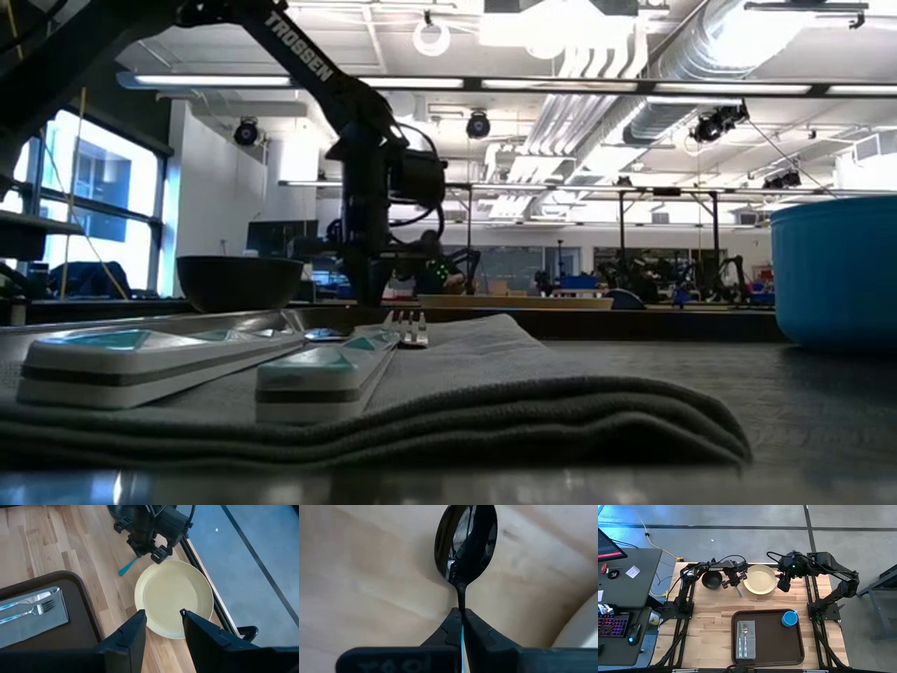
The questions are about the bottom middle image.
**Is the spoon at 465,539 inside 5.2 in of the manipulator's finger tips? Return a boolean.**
true

